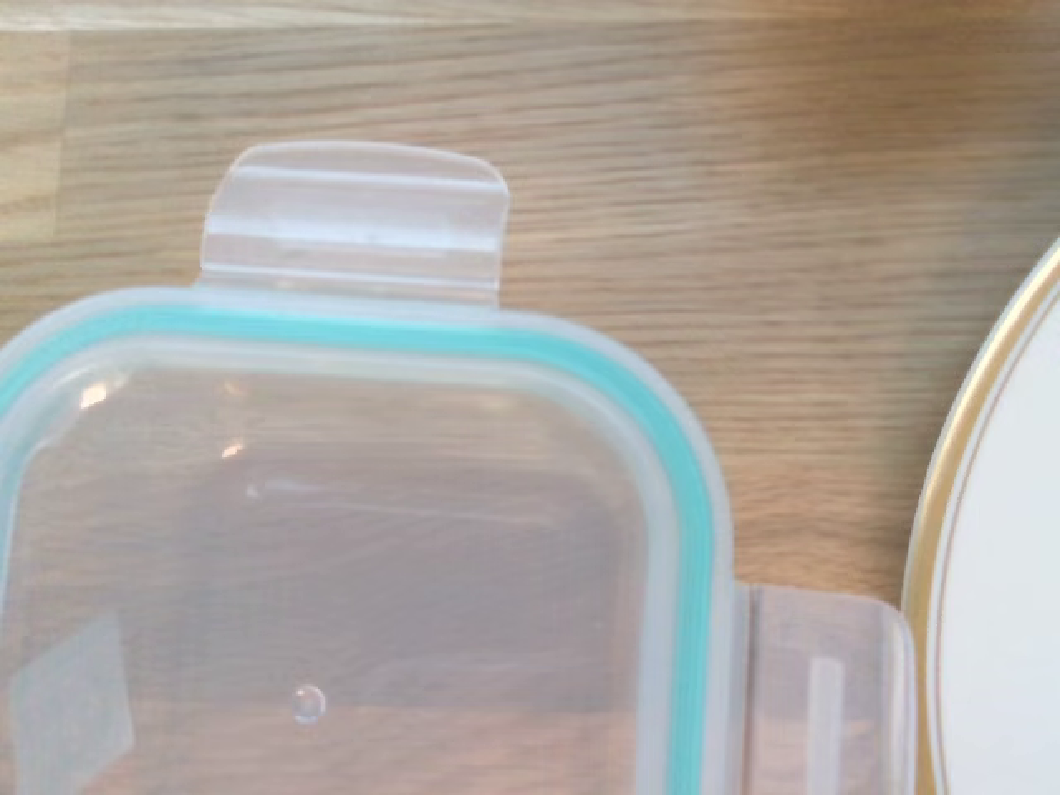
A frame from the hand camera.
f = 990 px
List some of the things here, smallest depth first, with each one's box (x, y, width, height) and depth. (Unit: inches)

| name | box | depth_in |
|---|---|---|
| white plate | [904, 245, 156, 550] | 7.6 |
| clear plastic container lid | [0, 144, 913, 651] | 8.4 |

